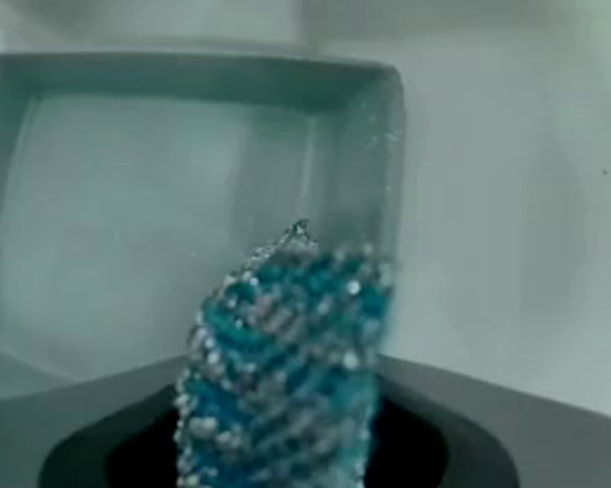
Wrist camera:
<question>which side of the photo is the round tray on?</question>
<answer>The tray on the left isn't round, it has straight sides and a squarish corner.</answer>
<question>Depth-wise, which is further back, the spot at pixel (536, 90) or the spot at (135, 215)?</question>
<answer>spot at (135, 215)</answer>
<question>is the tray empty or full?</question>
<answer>looks empty</answer>
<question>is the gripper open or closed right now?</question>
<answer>closed on a scrubber-like item</answer>
